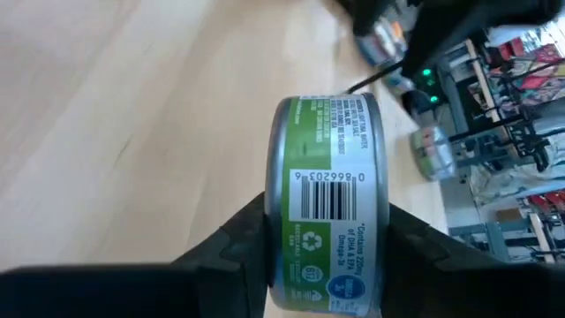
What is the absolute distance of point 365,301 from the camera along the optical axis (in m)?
0.087

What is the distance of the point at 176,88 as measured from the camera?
217 mm

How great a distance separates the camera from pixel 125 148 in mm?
177

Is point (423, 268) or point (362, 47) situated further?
point (362, 47)

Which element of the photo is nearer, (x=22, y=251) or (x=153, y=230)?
(x=22, y=251)

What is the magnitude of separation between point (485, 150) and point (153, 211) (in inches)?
152.14

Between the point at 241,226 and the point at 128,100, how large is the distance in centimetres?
15.4

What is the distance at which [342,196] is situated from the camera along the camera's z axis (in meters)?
0.086

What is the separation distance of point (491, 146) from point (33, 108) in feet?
12.773

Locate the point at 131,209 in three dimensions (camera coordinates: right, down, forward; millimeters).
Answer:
(-88, 29, 169)

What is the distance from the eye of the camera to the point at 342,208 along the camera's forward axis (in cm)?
8.5

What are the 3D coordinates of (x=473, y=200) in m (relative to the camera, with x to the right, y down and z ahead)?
(2.822, 0.601, 4.181)

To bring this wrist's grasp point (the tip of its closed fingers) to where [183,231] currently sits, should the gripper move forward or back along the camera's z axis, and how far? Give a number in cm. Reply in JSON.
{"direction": "forward", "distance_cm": 7.8}

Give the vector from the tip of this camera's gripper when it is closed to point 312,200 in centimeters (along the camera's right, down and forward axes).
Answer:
(-0.1, -0.6, -2.1)

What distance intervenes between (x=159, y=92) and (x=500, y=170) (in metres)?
4.765

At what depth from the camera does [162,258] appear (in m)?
0.173

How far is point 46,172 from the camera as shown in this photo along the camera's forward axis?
0.476 ft

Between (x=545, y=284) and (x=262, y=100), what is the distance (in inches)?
10.46

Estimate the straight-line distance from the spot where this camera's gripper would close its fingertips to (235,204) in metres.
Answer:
0.124

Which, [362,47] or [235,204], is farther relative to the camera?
[362,47]

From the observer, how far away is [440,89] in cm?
311.1

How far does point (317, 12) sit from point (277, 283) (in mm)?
445

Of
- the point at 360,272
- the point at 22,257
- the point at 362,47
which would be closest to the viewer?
the point at 360,272

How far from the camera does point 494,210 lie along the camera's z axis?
4000 millimetres

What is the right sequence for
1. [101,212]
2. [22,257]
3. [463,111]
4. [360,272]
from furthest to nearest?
1. [463,111]
2. [101,212]
3. [22,257]
4. [360,272]

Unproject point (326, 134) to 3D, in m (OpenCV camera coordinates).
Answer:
(0.015, -0.008, 0.095)

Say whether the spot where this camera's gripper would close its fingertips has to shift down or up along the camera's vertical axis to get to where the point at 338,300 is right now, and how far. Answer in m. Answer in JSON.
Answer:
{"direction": "down", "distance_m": 0.026}
